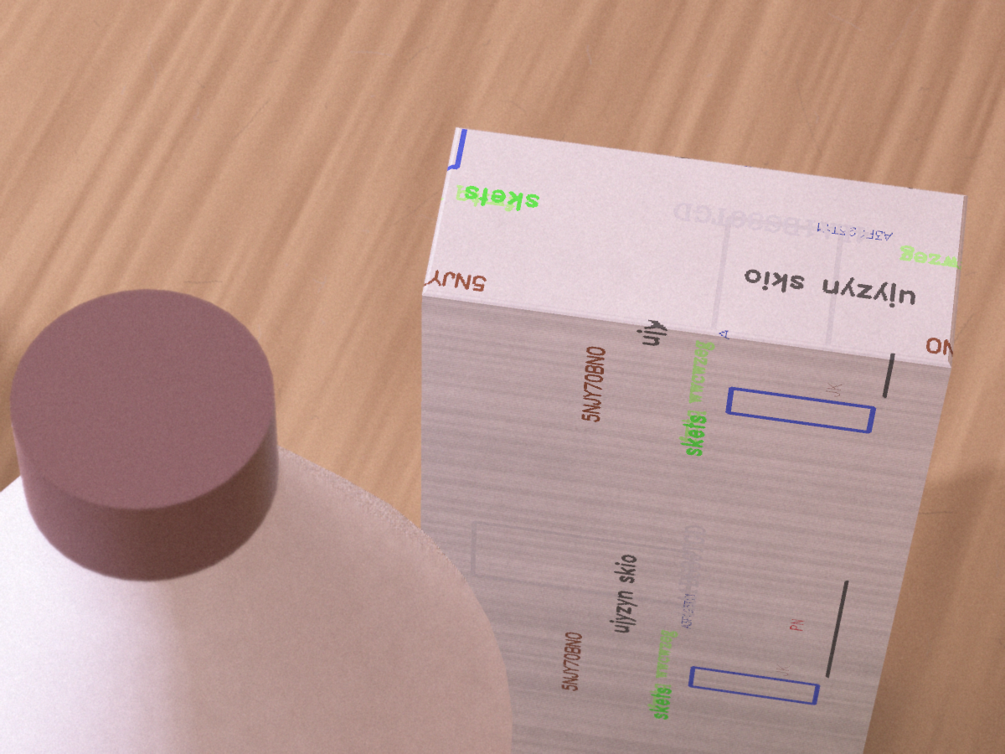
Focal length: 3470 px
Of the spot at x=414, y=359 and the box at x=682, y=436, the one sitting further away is the spot at x=414, y=359.
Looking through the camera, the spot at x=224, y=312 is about 401 millimeters away.
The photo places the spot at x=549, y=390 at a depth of 602 millimeters.
